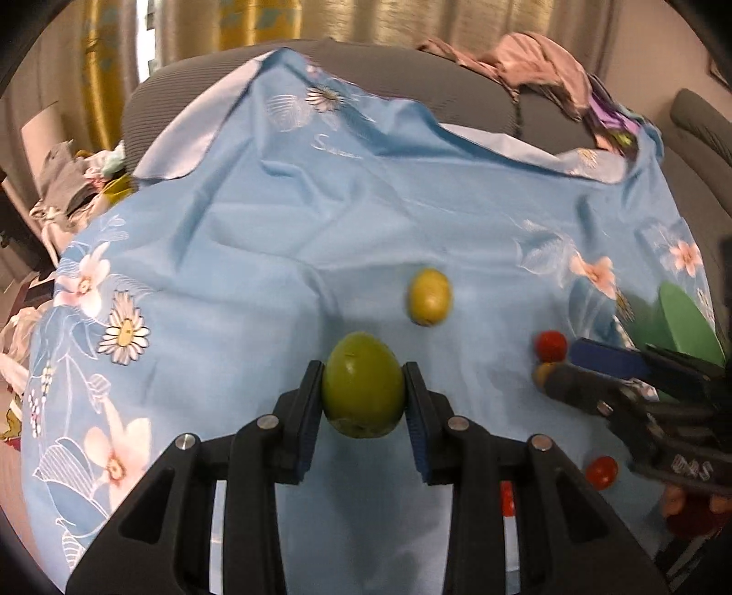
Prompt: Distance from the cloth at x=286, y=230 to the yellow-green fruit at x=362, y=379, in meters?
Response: 0.197m

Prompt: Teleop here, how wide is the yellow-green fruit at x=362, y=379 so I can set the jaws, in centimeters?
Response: 3.0cm

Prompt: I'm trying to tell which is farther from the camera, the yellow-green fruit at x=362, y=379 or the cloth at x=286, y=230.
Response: The cloth

